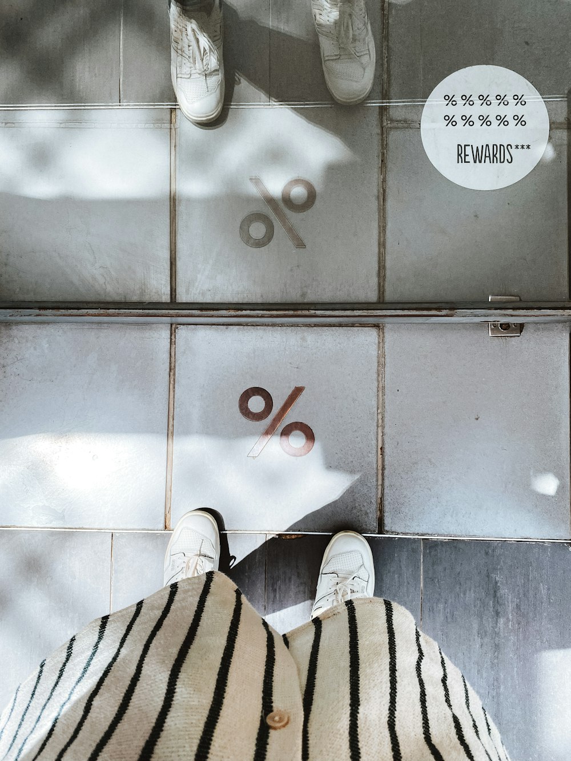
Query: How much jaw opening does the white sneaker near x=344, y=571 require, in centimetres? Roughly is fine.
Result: 10 centimetres.
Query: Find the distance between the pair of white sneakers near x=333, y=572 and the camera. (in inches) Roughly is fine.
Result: 39 inches.
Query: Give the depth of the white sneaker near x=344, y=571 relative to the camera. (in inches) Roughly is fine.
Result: 38 inches.
